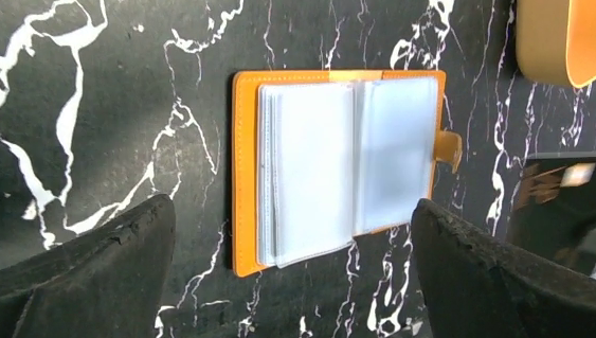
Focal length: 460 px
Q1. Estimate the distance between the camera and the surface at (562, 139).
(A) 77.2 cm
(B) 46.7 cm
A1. B

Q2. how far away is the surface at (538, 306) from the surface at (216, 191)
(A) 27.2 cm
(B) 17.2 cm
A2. B

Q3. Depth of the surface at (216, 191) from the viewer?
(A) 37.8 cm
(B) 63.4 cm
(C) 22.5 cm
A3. C

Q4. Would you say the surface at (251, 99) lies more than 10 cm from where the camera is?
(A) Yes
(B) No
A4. A

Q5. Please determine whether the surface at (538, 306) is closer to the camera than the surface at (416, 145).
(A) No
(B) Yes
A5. B

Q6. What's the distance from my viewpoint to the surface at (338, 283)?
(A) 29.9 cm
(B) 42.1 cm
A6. A

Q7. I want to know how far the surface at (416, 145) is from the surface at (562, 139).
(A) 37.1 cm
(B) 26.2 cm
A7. B

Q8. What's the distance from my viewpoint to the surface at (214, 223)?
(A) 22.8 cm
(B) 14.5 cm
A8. A

